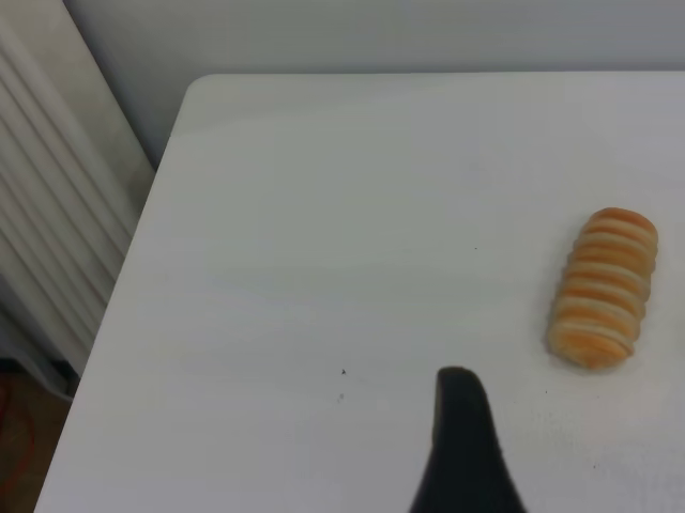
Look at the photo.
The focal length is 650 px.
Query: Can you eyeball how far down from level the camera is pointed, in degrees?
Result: 53
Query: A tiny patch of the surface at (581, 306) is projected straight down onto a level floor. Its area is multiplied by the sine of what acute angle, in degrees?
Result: 71
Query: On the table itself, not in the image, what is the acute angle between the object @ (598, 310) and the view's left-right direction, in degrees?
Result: 64
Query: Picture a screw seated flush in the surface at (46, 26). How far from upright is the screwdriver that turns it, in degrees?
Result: 87
